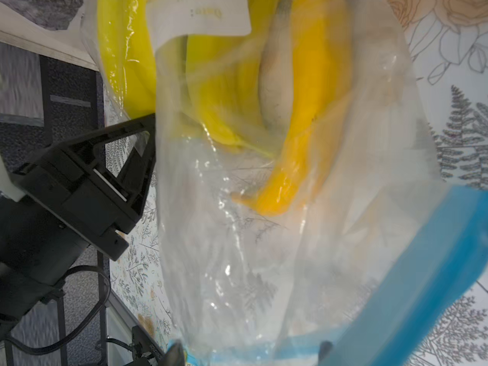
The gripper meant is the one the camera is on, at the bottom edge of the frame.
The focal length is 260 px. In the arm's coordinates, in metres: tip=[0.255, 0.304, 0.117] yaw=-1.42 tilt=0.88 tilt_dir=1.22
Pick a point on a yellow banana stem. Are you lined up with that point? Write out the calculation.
Yellow banana stem: pixel (311, 125)
Going straight down, the gripper lands at: (370, 283)
Offset right in the picture ≈ -0.027 m
Offset up in the picture ≈ 0.094 m
Picture right, in the arm's axes = (cos(yaw), sin(yaw)) = (cos(-1.42), sin(-1.42)) = (0.150, -0.989)
Picture up, in the arm's axes = (-sin(yaw), cos(yaw)) = (0.989, 0.150)
Move = offset right × picture right + offset up × picture up = -0.027 × (0.150, -0.989) + 0.094 × (0.989, 0.150) = (0.089, 0.041) m
Goal = tip + move = (0.255, 0.304) + (0.089, 0.041) = (0.344, 0.345) m
Distance to move = √(0.089² + 0.041²) = 0.098 m
Lined up (within 0.02 m)? 0.098 ≥ 0.02, so no
